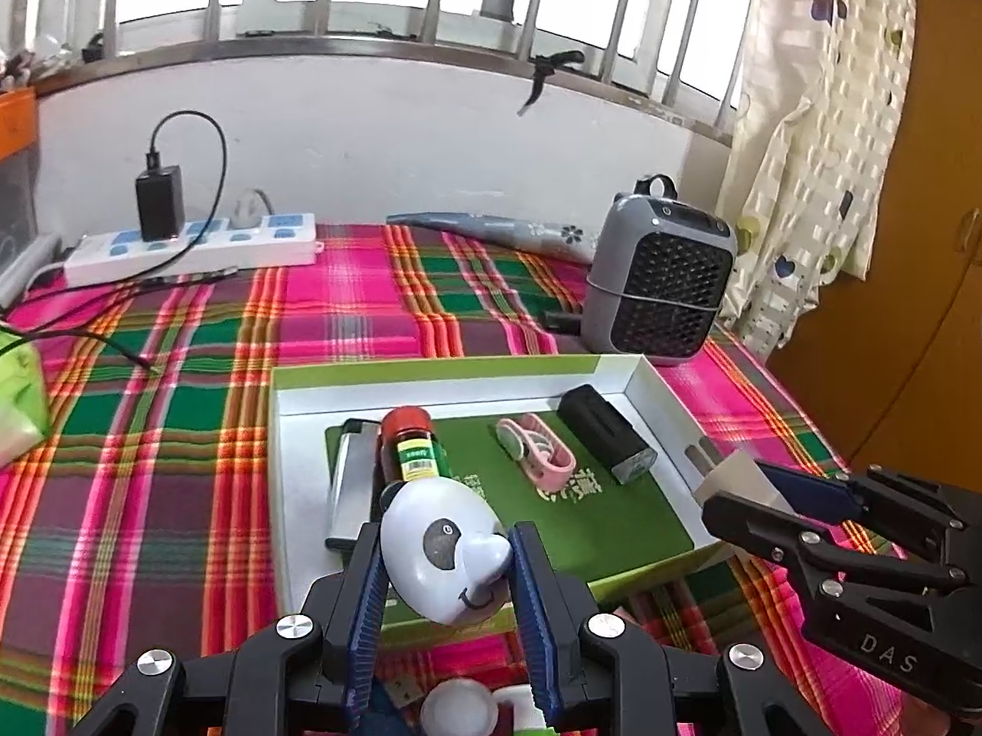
closest between the white-and-green bottle and the green box:
the white-and-green bottle
dist the white panda-faced toy seen at (x=441, y=557) to the black charger seen at (x=160, y=203):
41.0 centimetres
camera range to the black charger:
33.8 centimetres
more remote of the silver bar and the white panda-faced toy:
the silver bar
